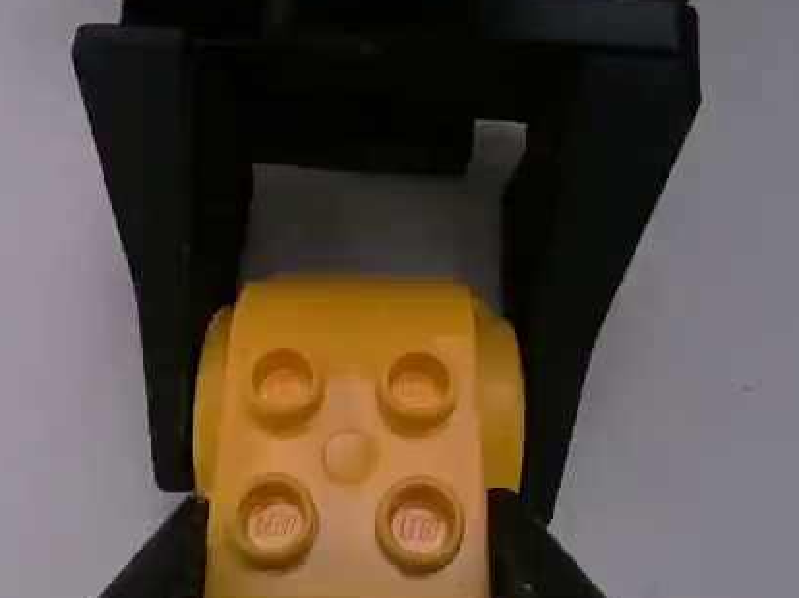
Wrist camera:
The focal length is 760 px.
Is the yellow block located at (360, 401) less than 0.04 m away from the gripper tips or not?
Yes
